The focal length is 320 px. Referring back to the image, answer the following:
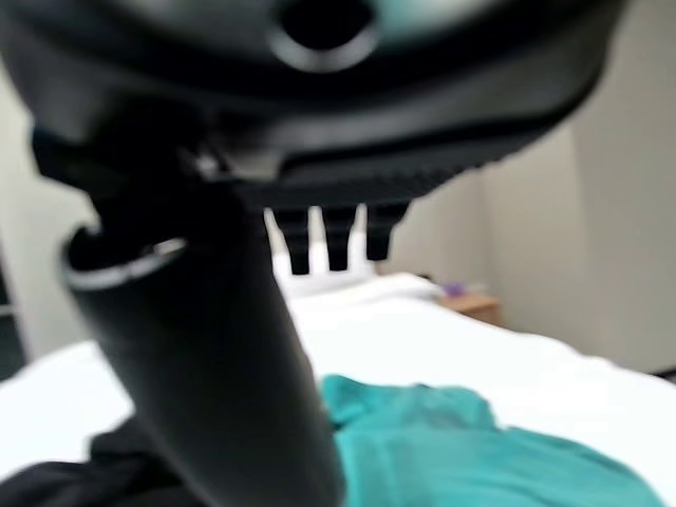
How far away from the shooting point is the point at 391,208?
10.0 cm

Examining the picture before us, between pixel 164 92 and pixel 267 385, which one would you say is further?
pixel 267 385

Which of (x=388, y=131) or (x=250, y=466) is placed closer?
(x=388, y=131)

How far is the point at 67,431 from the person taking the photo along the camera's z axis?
51.1 centimetres

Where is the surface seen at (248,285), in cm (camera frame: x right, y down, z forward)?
(-1.7, 0.4, 6.3)

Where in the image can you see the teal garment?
(464, 444)

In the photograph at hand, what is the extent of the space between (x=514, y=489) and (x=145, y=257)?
219 millimetres

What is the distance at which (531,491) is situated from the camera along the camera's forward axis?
173 mm

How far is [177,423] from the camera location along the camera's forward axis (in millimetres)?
65

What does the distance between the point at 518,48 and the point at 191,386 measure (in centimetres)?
7.6

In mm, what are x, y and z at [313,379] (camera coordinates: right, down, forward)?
(-6, 30, 82)

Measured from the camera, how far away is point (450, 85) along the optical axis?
1.74 inches

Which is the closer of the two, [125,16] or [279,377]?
[125,16]

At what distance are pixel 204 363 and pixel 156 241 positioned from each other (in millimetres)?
25

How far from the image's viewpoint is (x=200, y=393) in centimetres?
6.3

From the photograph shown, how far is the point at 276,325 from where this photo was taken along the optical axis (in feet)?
0.23

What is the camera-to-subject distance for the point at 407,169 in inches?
2.42

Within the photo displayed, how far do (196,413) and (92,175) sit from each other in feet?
0.16
